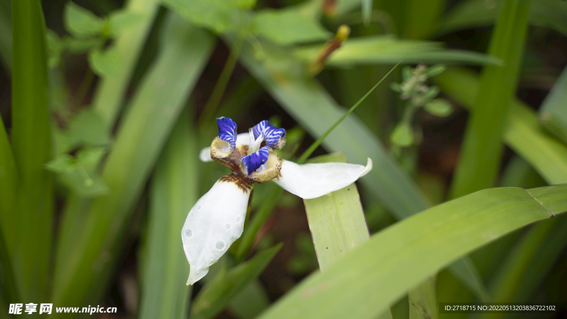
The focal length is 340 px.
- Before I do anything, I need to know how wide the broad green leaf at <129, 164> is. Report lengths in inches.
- Approximately 0.9 inches
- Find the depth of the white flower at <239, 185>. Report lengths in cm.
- Approximately 12.7 centimeters
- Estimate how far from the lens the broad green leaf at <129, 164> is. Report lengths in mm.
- Approximately 179 millimeters
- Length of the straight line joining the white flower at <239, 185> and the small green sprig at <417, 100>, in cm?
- Approximately 11.1 centimeters
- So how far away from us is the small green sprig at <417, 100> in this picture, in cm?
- Approximately 18.2 centimeters
